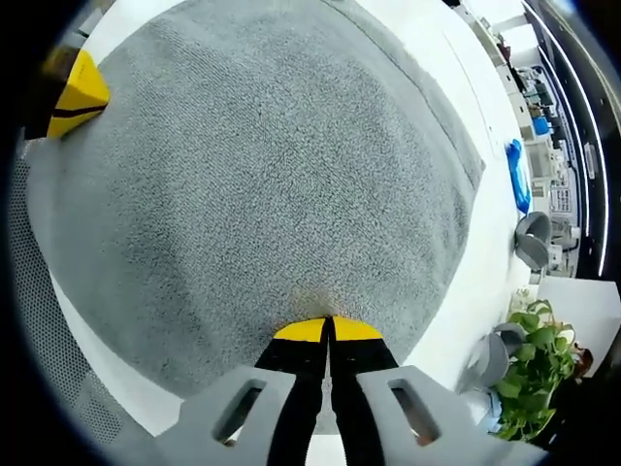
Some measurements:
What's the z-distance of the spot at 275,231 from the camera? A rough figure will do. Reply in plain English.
The depth of the spot at 275,231 is 10 cm.

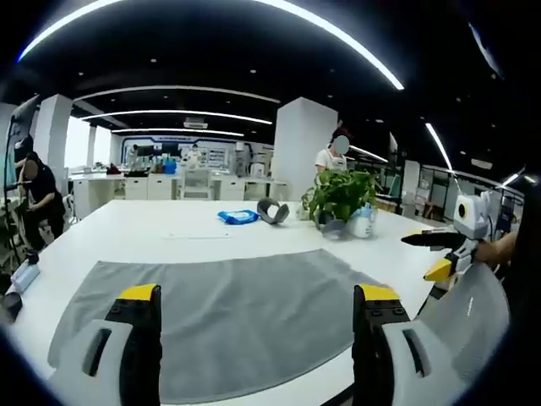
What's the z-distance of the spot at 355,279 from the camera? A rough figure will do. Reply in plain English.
The depth of the spot at 355,279 is 40 cm.

